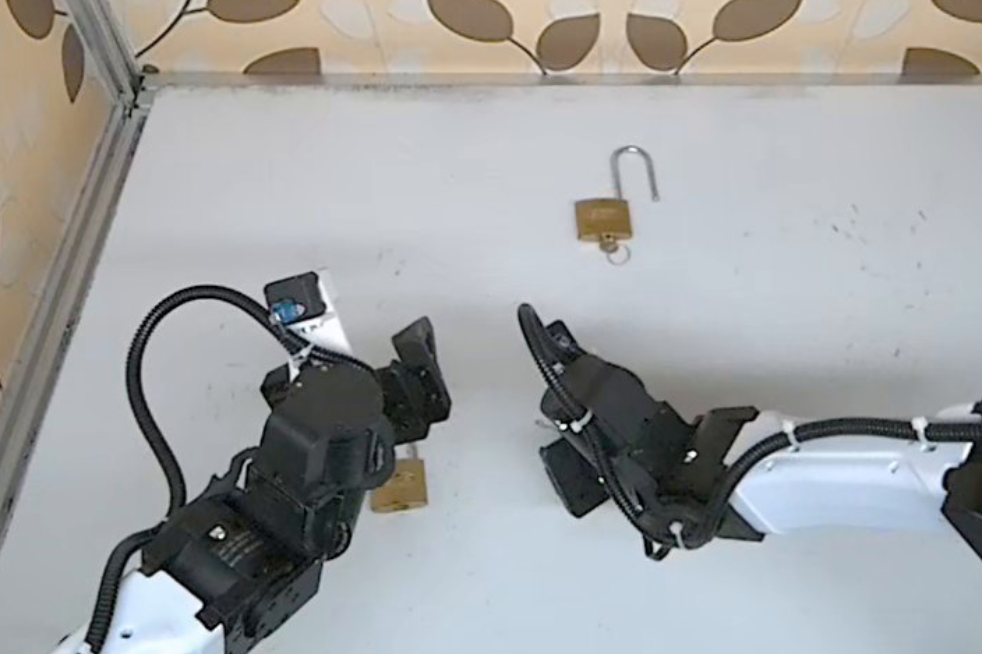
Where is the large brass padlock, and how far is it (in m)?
(597, 215), 1.084 m
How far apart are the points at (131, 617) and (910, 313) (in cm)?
76.7
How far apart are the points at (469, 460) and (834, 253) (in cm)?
44.2
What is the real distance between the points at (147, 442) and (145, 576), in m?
0.126
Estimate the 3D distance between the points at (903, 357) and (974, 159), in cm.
27.9
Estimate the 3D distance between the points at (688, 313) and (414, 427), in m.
0.386
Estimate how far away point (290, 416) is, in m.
0.584
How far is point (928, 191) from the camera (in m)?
1.117
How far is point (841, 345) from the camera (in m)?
1.000
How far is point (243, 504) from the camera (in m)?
0.620
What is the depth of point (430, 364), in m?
0.732
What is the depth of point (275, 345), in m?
0.678
